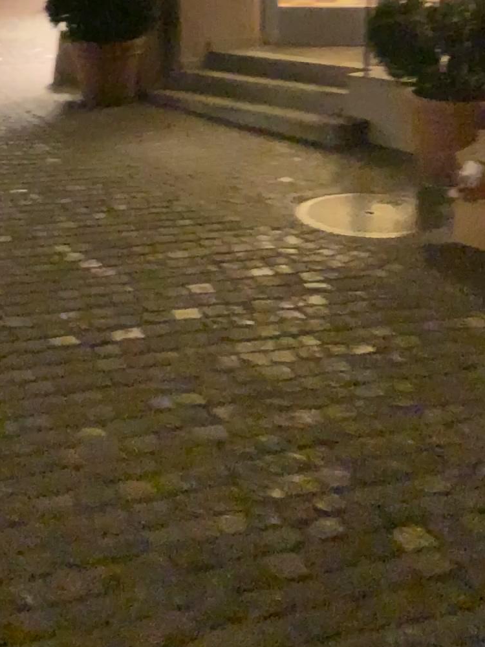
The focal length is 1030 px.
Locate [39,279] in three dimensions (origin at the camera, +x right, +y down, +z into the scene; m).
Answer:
(-0.78, -0.17, 3.94)

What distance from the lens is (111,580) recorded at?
2284 millimetres

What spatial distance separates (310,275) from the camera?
4085 mm

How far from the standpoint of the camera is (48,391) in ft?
10.2

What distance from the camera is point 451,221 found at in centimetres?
452

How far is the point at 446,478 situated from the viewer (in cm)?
271

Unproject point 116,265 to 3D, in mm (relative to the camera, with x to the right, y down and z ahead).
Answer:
(-503, -232, 4126)

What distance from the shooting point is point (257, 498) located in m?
2.60

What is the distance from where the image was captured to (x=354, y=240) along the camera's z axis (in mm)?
4505

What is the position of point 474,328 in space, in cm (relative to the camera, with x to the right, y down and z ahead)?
(82, 2, 365)

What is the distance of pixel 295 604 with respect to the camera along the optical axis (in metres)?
2.23

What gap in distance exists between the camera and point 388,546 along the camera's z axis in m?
2.43
